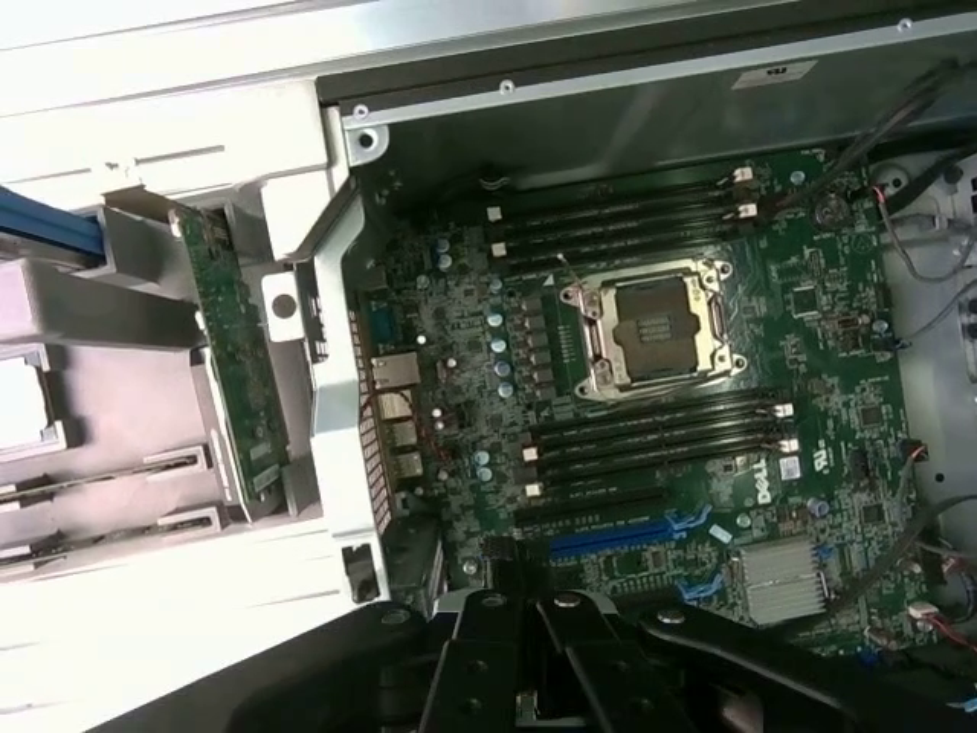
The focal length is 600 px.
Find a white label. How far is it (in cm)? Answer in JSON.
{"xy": [788, 464], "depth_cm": 35.8}
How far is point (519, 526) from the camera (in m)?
0.351
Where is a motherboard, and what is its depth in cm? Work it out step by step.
Position in the image: (635, 374)
Edge pixels: (606, 180), (664, 591)
Size in pixels = sqrt((664 - 606)**2 + (591 - 180)**2) = 415 px
True size ~ 24.7 cm
Depth = focal length * true size / size in pixels = 600 * 24.7 / 415 = 35.7 cm
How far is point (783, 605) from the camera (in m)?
0.352
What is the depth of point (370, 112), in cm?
20.3
